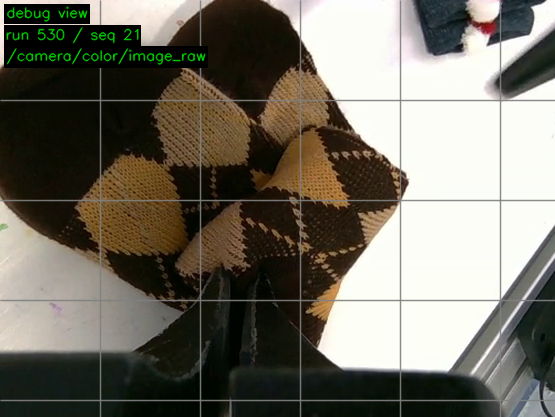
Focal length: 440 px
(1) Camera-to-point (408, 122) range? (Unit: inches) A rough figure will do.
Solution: about 9 inches
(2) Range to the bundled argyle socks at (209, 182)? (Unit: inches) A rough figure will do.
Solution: about 6 inches
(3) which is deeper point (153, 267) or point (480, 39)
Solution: point (480, 39)
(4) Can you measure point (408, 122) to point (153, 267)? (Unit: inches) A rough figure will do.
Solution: about 6 inches
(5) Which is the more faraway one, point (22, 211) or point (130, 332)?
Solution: point (130, 332)
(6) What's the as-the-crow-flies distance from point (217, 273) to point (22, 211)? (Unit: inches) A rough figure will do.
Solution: about 2 inches
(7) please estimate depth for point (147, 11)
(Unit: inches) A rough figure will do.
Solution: about 6 inches
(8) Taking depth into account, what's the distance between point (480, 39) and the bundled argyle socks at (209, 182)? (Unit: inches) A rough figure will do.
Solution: about 6 inches
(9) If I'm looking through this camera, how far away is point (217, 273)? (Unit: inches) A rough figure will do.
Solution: about 5 inches
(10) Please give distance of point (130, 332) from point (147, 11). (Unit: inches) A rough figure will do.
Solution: about 4 inches
